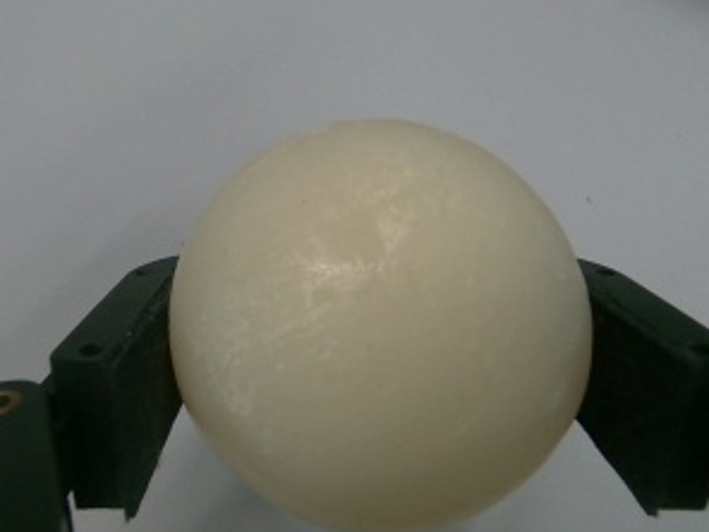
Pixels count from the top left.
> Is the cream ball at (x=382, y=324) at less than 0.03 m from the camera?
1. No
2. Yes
1
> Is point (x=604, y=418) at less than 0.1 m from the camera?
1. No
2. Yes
2
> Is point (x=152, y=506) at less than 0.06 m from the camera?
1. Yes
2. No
2
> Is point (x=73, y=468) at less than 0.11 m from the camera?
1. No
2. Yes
2
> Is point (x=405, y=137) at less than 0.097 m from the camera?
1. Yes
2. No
1
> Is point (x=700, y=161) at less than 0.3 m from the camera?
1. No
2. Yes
2
